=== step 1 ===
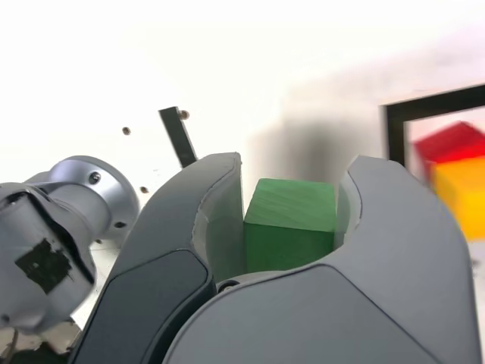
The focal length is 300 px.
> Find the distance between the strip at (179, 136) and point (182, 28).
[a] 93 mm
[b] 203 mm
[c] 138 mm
a
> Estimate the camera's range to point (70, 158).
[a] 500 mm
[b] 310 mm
b
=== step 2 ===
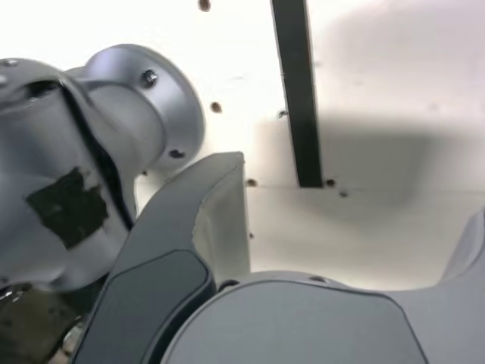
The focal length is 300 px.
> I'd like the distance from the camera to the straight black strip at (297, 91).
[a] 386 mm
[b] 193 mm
b
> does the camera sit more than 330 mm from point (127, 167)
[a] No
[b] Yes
a
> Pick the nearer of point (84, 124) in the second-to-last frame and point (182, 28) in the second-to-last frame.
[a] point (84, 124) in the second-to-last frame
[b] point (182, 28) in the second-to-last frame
b
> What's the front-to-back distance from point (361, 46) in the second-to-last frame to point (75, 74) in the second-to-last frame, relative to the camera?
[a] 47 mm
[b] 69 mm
a
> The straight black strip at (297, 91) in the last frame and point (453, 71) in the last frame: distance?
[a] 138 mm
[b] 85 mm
b
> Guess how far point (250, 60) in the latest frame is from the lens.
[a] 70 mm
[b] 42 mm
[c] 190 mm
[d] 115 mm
c
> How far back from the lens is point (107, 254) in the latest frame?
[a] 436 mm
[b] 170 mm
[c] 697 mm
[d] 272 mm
b
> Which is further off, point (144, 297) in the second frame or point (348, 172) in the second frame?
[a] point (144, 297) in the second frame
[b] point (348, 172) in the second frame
b
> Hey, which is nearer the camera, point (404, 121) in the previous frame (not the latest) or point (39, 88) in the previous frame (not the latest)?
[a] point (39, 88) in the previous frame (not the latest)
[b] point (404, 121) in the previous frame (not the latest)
b
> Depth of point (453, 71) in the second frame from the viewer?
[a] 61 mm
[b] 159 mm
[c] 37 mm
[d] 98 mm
b
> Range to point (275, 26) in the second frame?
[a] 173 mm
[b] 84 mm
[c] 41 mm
a
